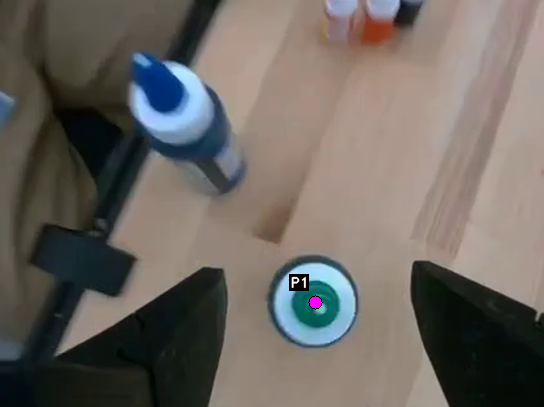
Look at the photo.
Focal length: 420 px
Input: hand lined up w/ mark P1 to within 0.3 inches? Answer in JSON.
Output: {"estimate": false}
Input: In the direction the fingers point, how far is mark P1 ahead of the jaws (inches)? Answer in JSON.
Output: {"estimate_in": 0.7}
